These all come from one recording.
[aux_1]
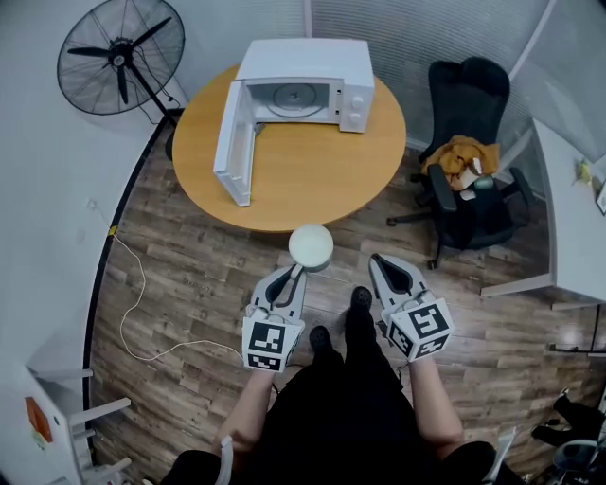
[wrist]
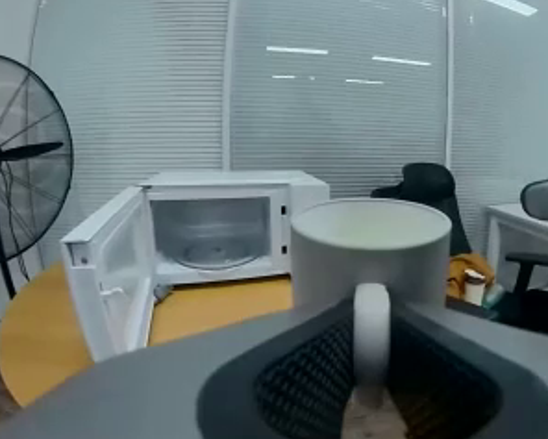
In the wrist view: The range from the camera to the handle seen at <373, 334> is 3.9 inches.
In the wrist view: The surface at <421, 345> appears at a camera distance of 3.1 inches.
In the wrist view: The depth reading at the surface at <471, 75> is 42.9 inches.
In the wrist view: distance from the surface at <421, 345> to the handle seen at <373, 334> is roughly 0.9 inches
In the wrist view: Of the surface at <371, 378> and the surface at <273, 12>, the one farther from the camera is the surface at <273, 12>.
